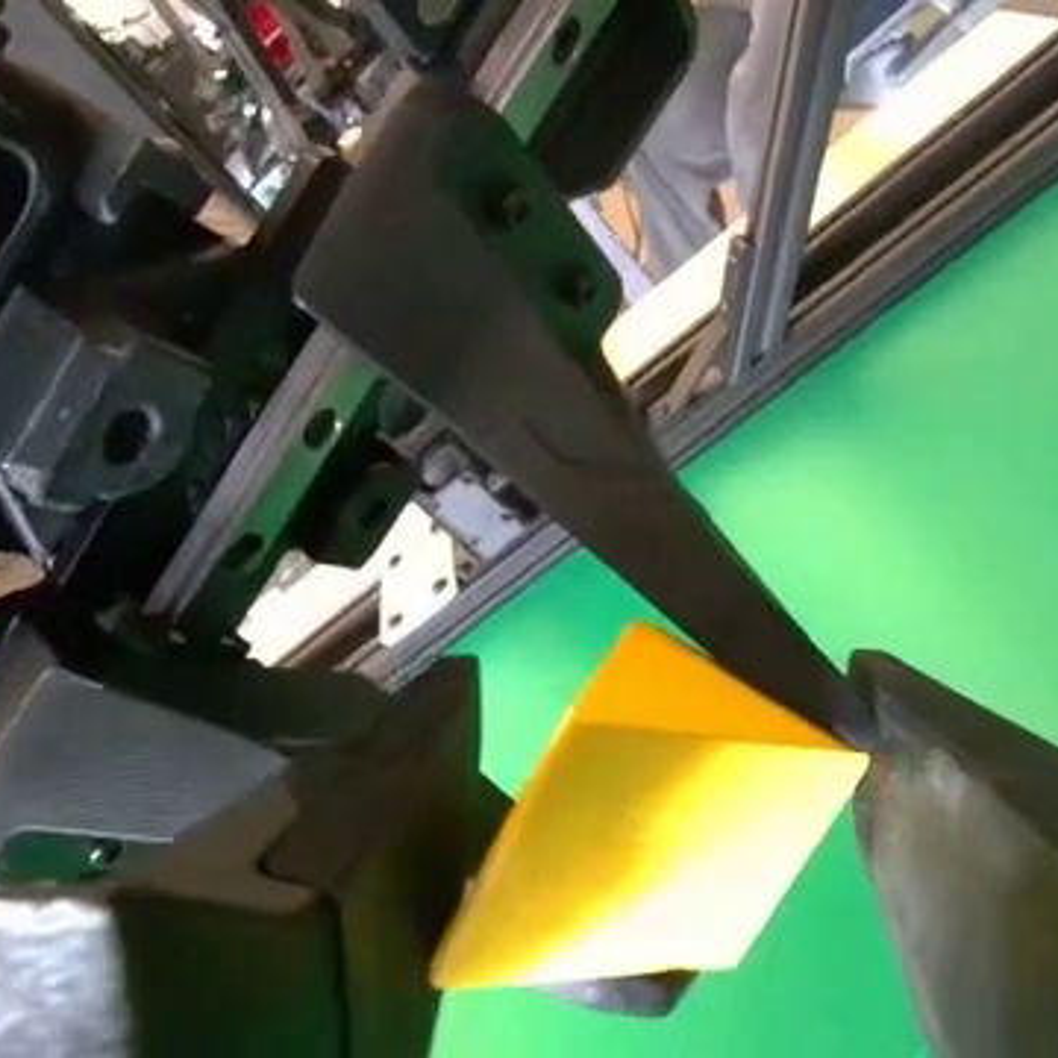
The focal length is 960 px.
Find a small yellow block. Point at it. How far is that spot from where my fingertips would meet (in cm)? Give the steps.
Where the fingertips would meet: at (668, 704), depth: about 11.0 cm
Small yellow block: at (686, 792), depth: about 9.1 cm
Forward = object depth - fingertip depth = 9.1 - 11.0 = -1.9 cm
Right of the fingertips: about 0.0 cm
Down from the fingertips: about 0.5 cm
Total distance = sqrt(forward^2 + right^2 + down^2) = sqrt((-1.9)^2 + 0.0^2 + 0.5^2) = 2.0 cm
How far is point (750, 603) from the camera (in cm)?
9.8
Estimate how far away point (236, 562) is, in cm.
13.0
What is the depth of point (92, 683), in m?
0.103
